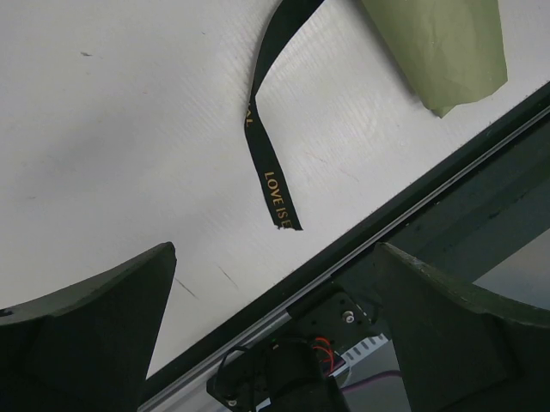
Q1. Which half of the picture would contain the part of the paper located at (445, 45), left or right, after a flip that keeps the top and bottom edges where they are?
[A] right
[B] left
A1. [B]

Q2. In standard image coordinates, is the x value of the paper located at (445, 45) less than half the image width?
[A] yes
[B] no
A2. [B]

